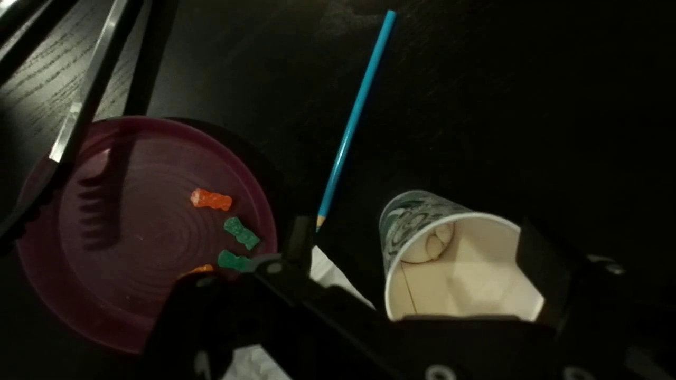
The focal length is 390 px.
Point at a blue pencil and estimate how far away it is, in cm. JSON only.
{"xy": [355, 116], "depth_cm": 29.4}
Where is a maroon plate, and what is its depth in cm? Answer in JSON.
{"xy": [152, 221], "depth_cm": 30.1}
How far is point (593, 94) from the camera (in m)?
0.303
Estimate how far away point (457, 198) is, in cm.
31.6
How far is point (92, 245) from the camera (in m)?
0.303
